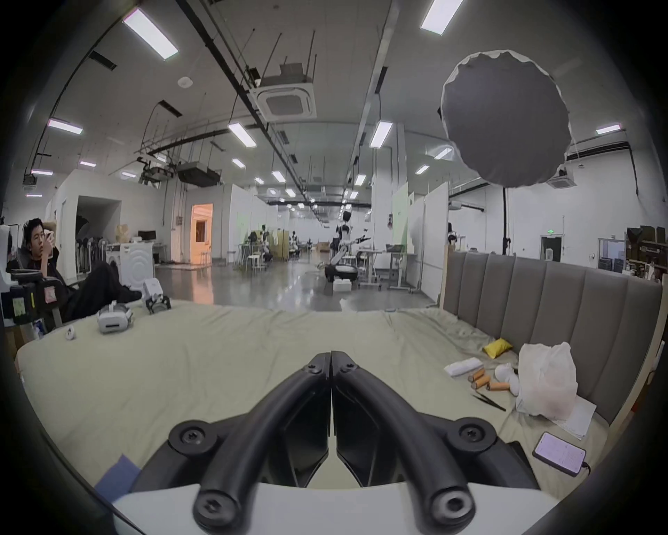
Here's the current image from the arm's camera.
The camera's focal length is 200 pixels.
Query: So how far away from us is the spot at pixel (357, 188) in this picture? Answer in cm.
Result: That's 714.0 cm.
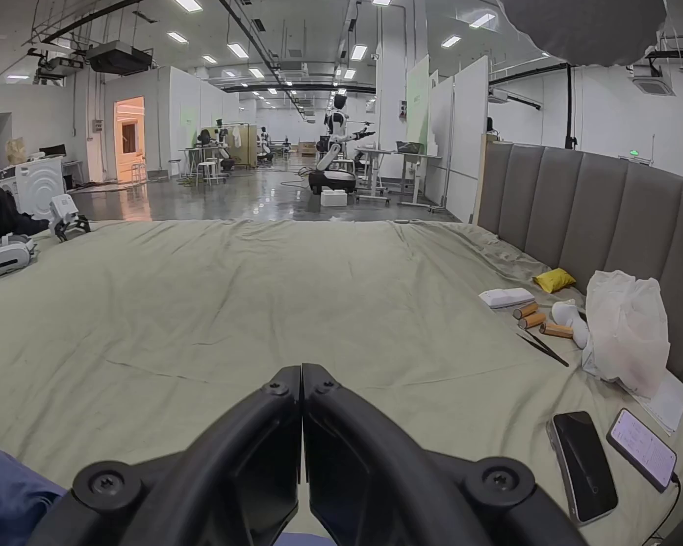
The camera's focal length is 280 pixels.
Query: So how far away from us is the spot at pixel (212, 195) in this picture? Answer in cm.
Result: That's 404.3 cm.
